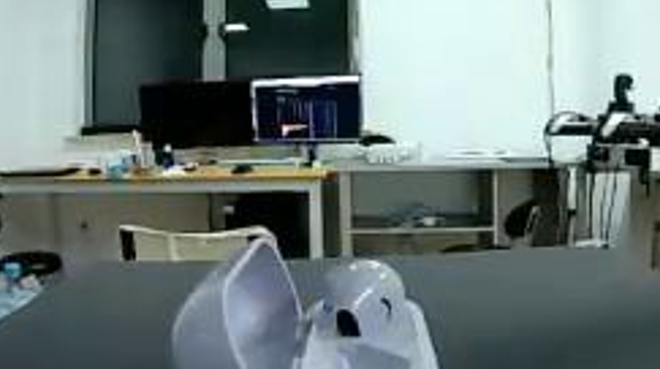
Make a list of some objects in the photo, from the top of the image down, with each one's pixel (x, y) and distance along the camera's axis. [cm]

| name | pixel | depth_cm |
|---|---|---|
| computer monitor | [302, 109] | 267.4 |
| computer monitor | [191, 115] | 262.4 |
| office chair | [137, 242] | 147.1 |

